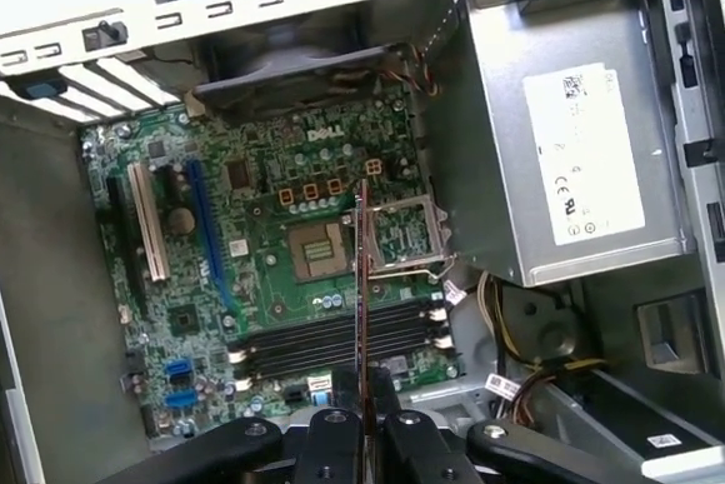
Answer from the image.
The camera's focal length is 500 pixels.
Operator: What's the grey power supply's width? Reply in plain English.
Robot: Best guess: 14.2 cm.
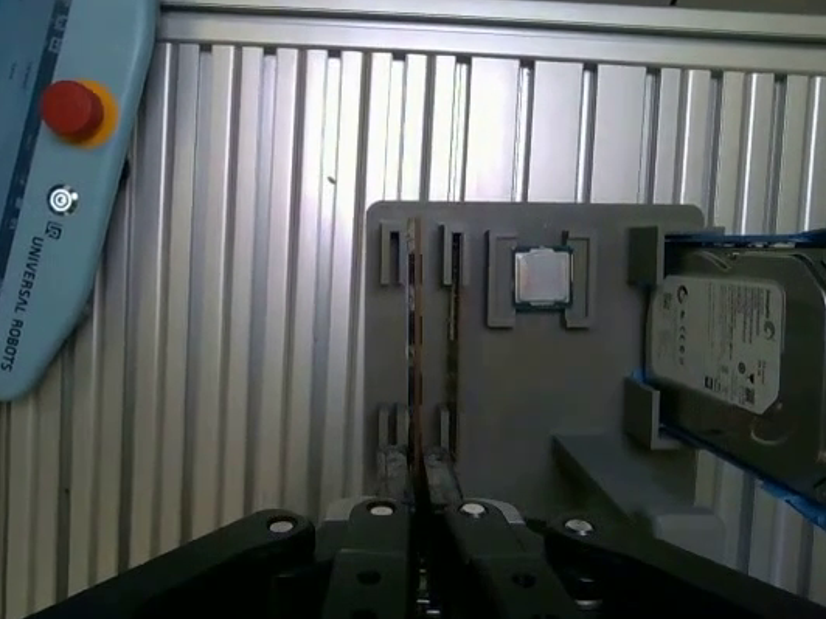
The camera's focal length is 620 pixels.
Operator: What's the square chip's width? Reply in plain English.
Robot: Best guess: 3.3 cm.
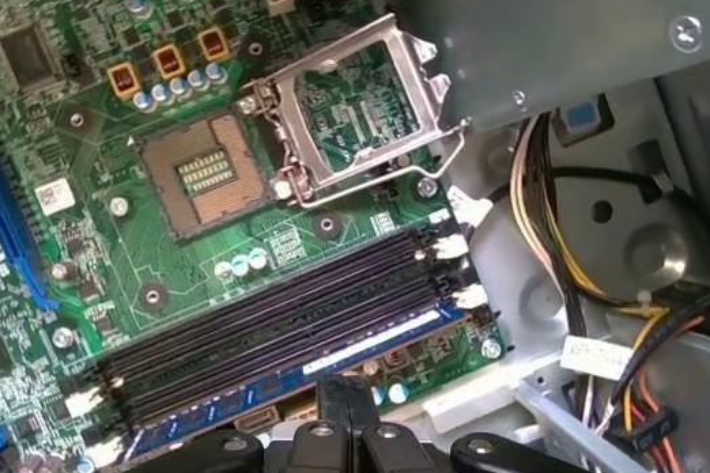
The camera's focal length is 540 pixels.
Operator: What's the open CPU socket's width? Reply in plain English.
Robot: Best guess: 4.0 cm.
